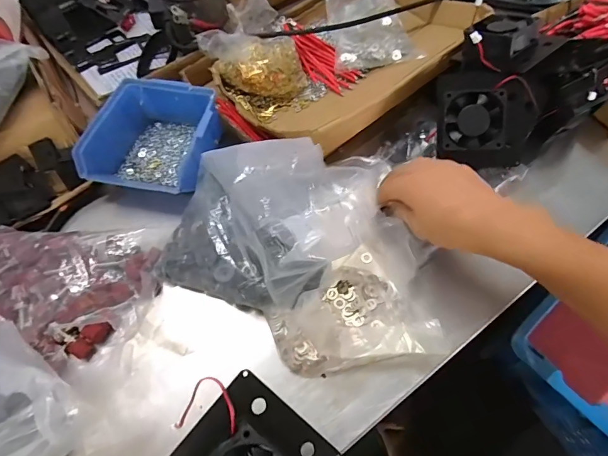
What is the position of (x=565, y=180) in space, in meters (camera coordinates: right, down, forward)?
(0.311, -0.057, 0.438)

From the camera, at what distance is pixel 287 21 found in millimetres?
545

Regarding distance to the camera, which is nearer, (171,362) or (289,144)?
(289,144)

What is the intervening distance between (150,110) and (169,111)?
0.086 feet

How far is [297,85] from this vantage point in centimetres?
50.4

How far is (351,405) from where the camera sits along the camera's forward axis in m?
0.345

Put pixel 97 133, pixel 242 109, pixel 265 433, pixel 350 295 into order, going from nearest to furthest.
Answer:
pixel 265 433, pixel 350 295, pixel 97 133, pixel 242 109

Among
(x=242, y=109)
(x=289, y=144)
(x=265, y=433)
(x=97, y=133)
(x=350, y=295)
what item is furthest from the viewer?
(x=242, y=109)

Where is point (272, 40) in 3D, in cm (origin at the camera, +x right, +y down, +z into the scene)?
(-4.0, -24.7, 50.1)

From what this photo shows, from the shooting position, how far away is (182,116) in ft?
1.636

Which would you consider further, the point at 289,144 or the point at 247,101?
the point at 247,101

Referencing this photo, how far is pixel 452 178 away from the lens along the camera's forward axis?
33.2 centimetres

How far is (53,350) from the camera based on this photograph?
1.181 ft

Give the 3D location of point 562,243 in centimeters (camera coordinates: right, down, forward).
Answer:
(20.2, 1.2, 28.9)

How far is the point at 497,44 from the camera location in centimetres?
38.6

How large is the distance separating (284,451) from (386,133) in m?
0.361

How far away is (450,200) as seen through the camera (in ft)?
1.050

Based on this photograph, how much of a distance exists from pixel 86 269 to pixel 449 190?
345 mm

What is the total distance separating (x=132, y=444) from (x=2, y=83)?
1.338ft

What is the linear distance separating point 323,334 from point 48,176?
1.221ft

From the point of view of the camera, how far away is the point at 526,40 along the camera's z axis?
39.4 centimetres

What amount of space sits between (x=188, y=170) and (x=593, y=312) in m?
0.394

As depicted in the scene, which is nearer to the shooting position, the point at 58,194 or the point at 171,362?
the point at 171,362
